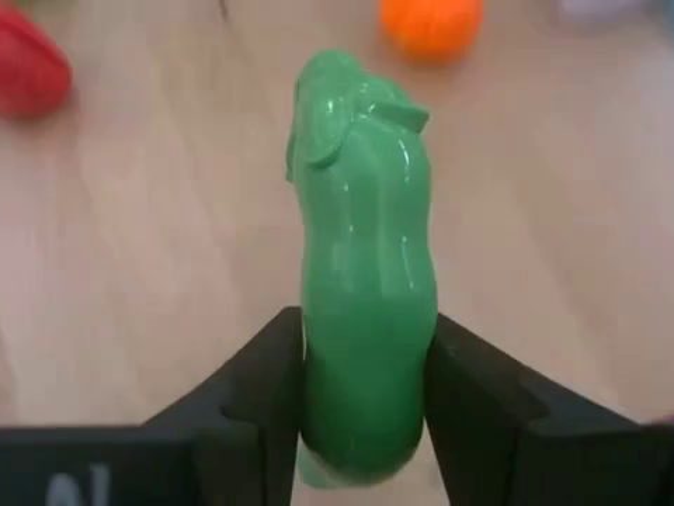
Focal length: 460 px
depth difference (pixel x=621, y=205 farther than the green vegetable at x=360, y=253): 159 mm
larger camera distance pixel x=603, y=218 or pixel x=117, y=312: Pixel x=603, y=218
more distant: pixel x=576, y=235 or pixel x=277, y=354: Pixel x=576, y=235
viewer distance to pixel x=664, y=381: 211 mm
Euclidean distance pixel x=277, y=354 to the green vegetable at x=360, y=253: 22 mm
